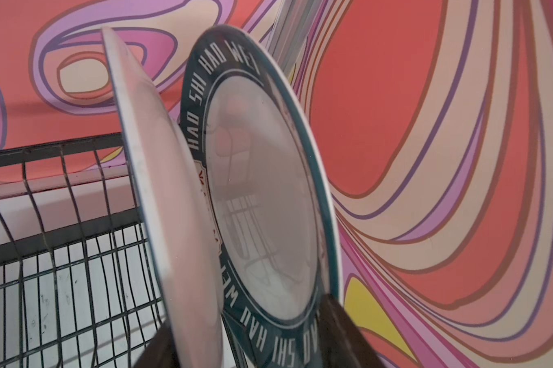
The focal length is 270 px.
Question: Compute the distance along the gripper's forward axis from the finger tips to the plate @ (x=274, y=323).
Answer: 0.047 metres

